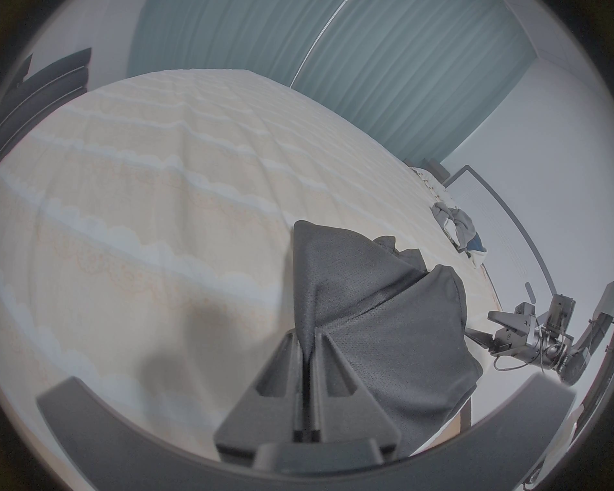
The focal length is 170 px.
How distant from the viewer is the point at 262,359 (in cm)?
7.9

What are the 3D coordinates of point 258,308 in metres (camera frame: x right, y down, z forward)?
(-0.029, 0.038, 0.096)

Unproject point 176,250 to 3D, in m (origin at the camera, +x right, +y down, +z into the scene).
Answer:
(-0.079, 0.003, 0.086)

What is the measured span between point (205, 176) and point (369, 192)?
0.275 meters

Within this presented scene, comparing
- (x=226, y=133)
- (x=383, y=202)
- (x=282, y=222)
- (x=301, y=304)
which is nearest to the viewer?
(x=301, y=304)

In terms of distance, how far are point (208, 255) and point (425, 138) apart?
2.055 metres

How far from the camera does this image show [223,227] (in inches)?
4.45

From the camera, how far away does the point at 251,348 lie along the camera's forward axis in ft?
0.262

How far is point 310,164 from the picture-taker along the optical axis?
239 millimetres

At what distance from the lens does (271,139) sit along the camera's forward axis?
0.748 ft

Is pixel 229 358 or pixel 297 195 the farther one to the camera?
pixel 297 195

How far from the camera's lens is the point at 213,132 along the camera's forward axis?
16.9cm

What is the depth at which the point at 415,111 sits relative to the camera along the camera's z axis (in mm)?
1087

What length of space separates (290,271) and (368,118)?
166.5cm

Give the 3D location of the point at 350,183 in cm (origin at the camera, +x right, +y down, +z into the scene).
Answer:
(7.6, -10.7, 27.8)

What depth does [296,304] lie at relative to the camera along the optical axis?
4.12 inches

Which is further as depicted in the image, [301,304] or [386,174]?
[386,174]

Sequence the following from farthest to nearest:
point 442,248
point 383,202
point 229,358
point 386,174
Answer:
point 386,174 > point 442,248 > point 383,202 > point 229,358

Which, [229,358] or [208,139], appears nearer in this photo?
[229,358]

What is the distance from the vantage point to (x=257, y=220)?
5.27 inches

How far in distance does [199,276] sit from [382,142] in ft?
6.024

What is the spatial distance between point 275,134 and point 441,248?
50.3cm

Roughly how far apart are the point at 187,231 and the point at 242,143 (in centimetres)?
14.8
